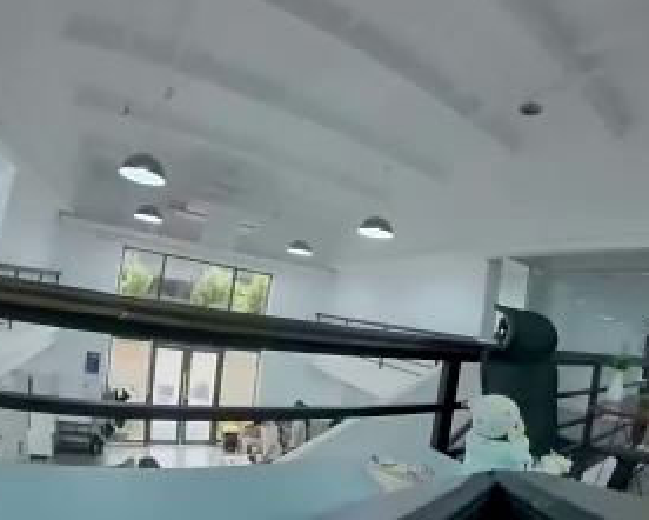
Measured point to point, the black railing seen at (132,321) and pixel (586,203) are 15.1 feet apart.
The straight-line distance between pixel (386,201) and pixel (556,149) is 10.3 feet.
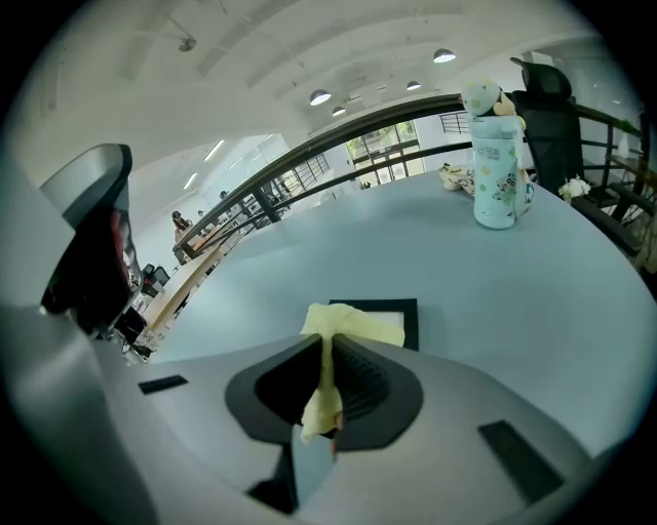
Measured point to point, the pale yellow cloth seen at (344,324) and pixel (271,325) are 0.6 feet apart.
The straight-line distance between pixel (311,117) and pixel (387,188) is 23.0 feet.
